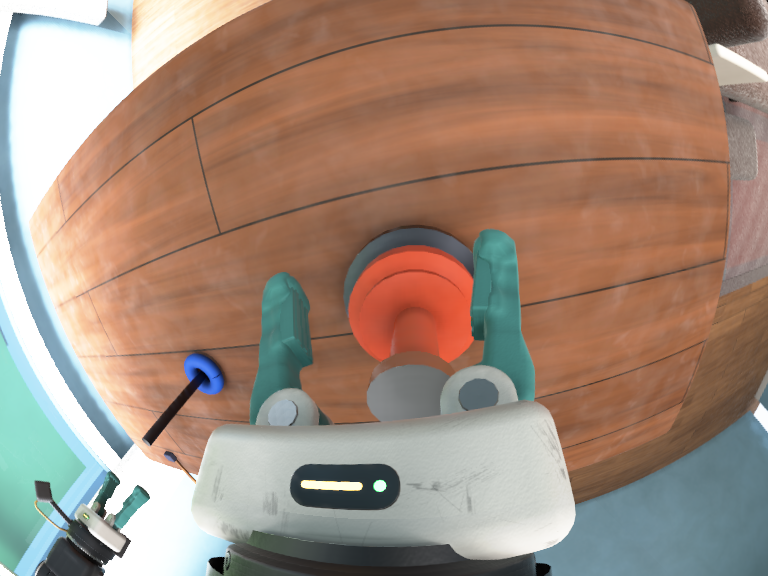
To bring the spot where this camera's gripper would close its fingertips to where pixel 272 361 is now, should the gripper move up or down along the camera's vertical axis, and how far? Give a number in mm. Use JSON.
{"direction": "down", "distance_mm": 31}

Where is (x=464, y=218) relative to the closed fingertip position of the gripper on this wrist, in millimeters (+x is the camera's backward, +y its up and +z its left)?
(-96, 47, -62)

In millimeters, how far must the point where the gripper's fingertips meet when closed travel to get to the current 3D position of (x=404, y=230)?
96

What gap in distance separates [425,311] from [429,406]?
7.0cm

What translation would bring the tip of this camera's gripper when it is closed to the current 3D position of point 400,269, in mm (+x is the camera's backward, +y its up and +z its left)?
(-65, 5, -10)

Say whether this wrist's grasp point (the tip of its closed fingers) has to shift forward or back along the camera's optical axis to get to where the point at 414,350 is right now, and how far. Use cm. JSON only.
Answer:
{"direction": "forward", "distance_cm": 2.1}

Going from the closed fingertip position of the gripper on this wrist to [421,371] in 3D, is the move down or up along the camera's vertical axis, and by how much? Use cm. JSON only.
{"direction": "down", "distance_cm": 4.3}

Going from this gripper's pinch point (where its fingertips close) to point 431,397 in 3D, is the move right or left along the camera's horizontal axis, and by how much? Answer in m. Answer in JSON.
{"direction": "right", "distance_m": 0.021}

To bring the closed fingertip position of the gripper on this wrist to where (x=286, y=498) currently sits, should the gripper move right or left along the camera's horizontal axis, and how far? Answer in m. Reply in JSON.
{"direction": "left", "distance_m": 0.017}

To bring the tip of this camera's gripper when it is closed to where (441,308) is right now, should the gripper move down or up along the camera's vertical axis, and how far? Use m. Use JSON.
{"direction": "down", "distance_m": 0.021}

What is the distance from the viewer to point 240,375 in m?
0.309

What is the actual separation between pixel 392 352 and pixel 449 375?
0.041 meters

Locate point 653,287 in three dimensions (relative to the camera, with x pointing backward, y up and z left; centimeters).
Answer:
(-21.7, 0.1, -28.2)

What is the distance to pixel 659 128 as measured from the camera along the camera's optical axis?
159 millimetres

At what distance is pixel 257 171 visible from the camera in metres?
0.219

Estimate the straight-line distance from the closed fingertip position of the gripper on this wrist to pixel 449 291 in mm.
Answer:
74

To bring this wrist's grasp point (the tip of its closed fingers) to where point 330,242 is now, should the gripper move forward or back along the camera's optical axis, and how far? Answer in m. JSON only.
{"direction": "forward", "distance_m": 0.115}

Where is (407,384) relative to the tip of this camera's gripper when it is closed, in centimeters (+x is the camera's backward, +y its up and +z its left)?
(-0.3, -5.0, -1.0)

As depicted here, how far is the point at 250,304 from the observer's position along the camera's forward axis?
0.269 metres

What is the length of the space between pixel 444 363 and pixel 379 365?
3.0 cm
